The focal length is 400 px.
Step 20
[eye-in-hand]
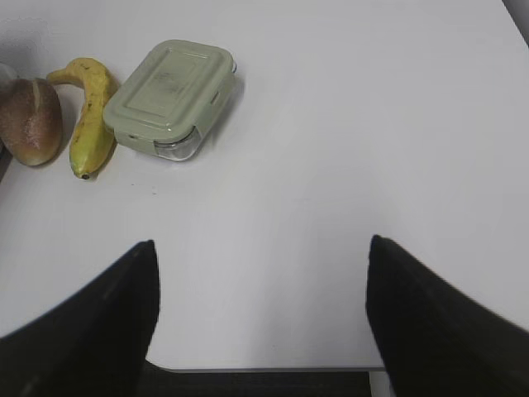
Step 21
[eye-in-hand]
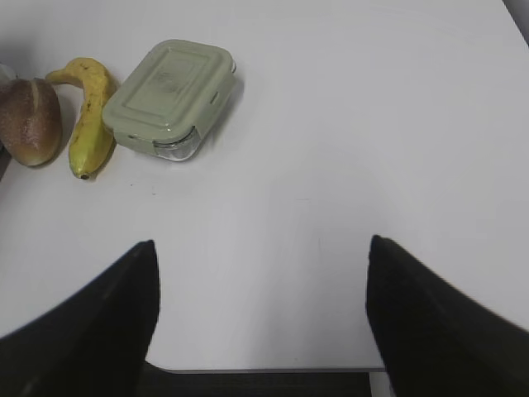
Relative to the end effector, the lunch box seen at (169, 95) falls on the left.
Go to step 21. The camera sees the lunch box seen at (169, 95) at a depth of 41 centimetres.
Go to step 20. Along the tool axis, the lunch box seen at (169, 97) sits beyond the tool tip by 31 centimetres.
